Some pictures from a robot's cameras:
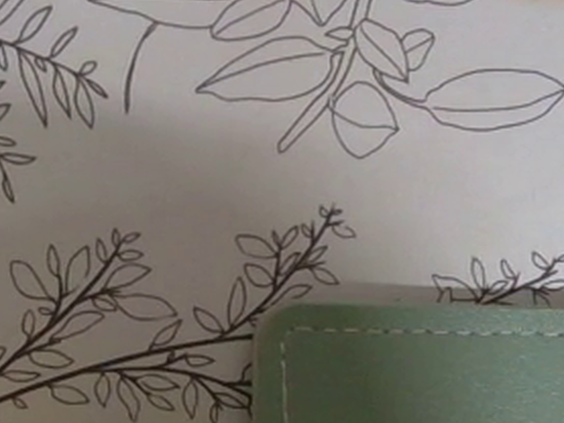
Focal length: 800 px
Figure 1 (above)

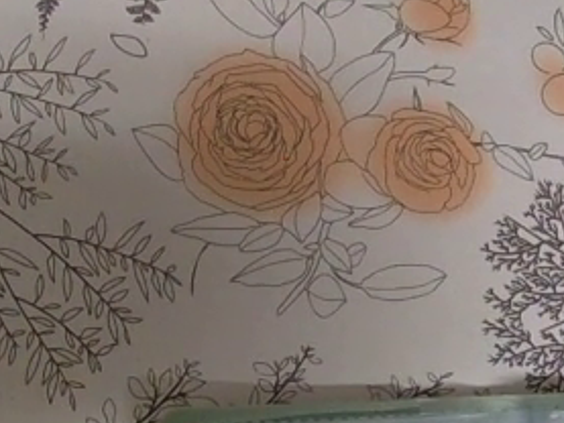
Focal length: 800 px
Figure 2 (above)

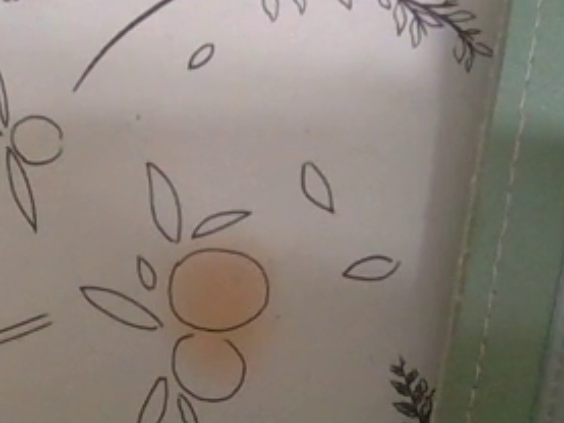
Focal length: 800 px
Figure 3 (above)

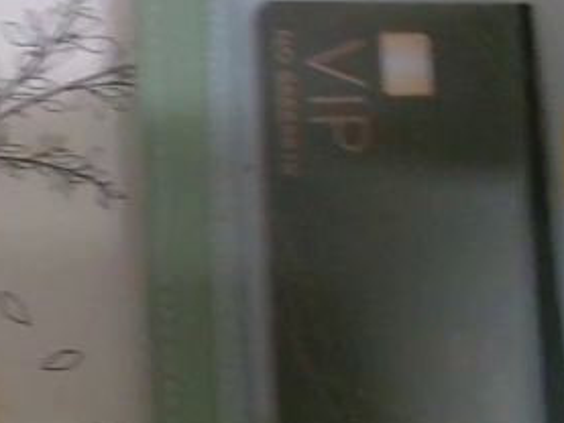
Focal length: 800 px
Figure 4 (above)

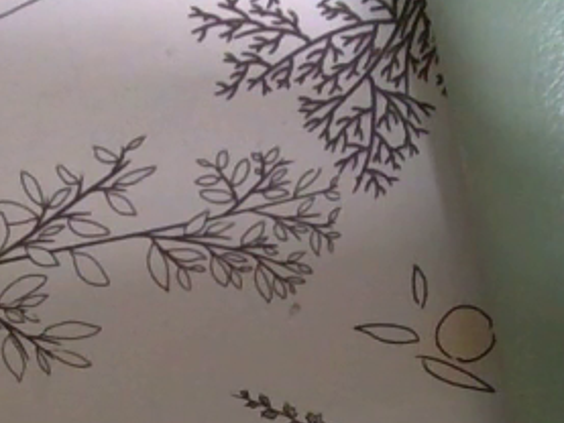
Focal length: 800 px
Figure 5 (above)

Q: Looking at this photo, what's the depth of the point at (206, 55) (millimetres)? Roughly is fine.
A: I'd say 90 mm.
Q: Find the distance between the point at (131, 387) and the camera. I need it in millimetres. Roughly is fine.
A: Looks like 92 mm.
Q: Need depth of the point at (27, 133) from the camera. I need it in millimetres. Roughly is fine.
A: Roughly 88 mm from the viewpoint.
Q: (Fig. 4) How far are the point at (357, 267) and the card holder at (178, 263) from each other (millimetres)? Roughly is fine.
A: 31 mm or so.
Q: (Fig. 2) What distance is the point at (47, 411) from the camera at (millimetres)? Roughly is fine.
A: That's 162 mm.
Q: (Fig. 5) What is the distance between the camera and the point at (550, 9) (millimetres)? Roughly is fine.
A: About 82 mm from the camera.
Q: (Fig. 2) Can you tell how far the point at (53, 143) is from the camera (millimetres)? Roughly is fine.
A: The depth is 176 mm.
